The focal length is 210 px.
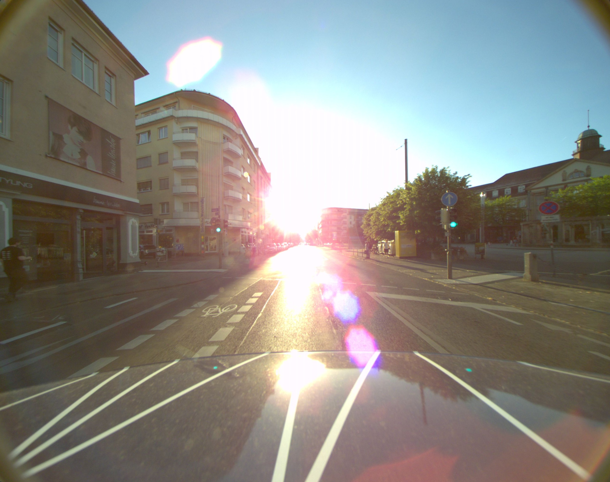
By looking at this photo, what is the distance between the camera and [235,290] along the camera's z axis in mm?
7763

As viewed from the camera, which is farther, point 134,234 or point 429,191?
point 429,191

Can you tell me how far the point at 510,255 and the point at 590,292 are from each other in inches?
662

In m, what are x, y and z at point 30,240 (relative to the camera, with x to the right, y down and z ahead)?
(-9.57, -0.10, 7.43)

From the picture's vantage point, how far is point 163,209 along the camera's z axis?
27.3m

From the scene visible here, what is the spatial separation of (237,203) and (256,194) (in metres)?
11.0

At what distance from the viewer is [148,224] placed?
27551mm

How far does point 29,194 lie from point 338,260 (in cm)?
1854

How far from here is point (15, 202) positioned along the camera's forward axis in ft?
22.2

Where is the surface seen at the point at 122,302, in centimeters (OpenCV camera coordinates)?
(-571, 182, 668)

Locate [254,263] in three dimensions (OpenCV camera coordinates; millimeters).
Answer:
(-4237, 1615, 17751)

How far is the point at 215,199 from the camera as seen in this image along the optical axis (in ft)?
89.5

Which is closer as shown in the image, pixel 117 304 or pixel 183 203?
pixel 117 304

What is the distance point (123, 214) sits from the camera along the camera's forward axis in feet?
35.3

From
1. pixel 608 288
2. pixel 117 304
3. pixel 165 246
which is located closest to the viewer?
pixel 117 304

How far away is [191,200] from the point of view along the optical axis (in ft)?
86.8

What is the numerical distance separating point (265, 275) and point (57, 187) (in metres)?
8.45

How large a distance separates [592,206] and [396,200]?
43.3 m

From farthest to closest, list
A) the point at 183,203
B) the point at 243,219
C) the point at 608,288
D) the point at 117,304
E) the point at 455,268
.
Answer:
the point at 243,219
the point at 183,203
the point at 455,268
the point at 608,288
the point at 117,304

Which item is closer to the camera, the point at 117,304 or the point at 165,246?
the point at 117,304

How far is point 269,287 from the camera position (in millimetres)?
8239

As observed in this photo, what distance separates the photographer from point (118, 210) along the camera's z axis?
10437 mm

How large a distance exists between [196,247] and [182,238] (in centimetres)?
190
